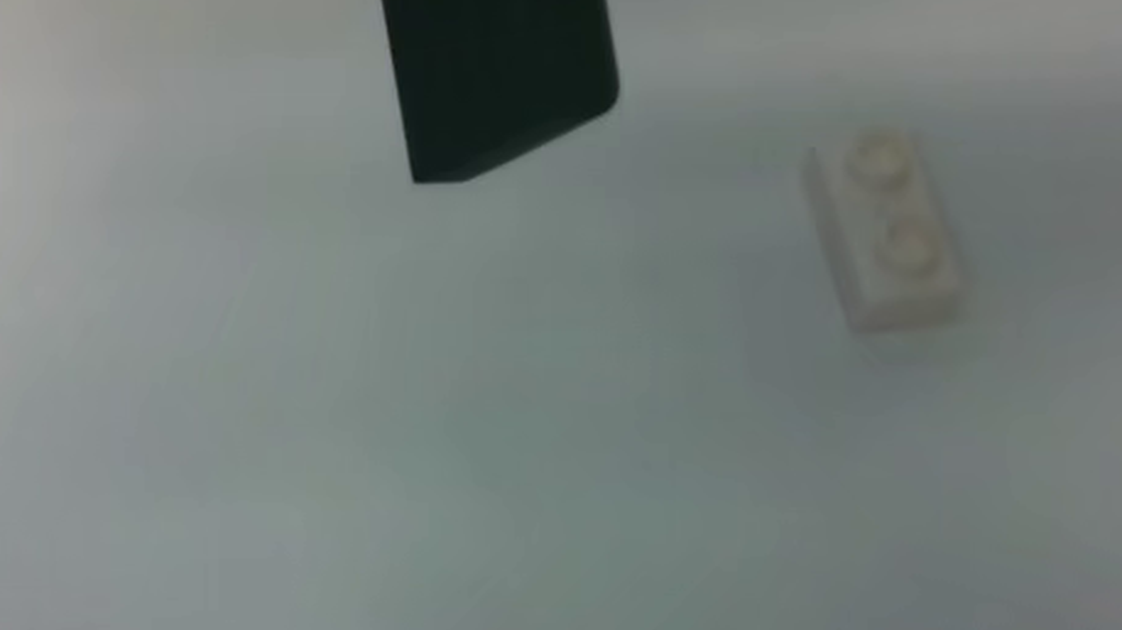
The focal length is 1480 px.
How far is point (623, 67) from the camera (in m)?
0.255
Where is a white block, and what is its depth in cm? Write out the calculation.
Pixel: (895, 261)
Edges: (825, 252), (941, 214)
Apparent span = √((941 - 825)² + (252 - 214)²) = 122 px
Real span ≈ 1.9 cm
Depth = focal length × real span / apparent span = 1480 × 1.9 / 122 = 23.0 cm
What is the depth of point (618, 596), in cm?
21.6
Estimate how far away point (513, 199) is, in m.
0.243
